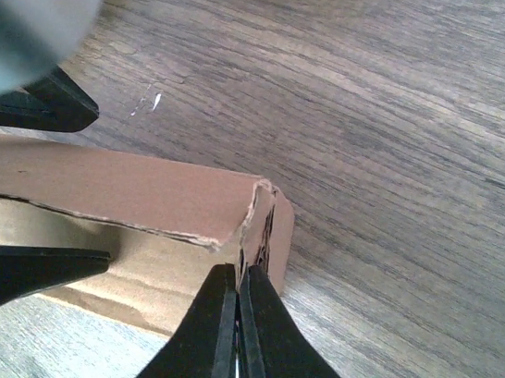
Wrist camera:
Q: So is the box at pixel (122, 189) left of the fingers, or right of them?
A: Left
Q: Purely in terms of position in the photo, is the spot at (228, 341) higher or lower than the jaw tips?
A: Lower
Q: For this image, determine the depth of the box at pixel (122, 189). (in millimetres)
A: 97 mm
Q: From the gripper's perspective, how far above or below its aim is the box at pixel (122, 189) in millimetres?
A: Up 22 mm
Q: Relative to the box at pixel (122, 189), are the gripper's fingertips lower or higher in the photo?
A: Lower
